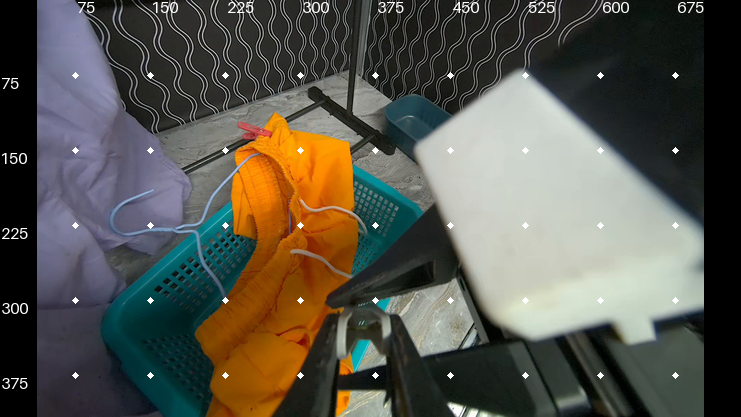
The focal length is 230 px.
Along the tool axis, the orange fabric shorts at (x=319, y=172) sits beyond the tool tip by 30 cm.
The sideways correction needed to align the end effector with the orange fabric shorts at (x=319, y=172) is 8 cm left.
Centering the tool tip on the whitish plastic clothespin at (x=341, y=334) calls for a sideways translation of 1 cm left.
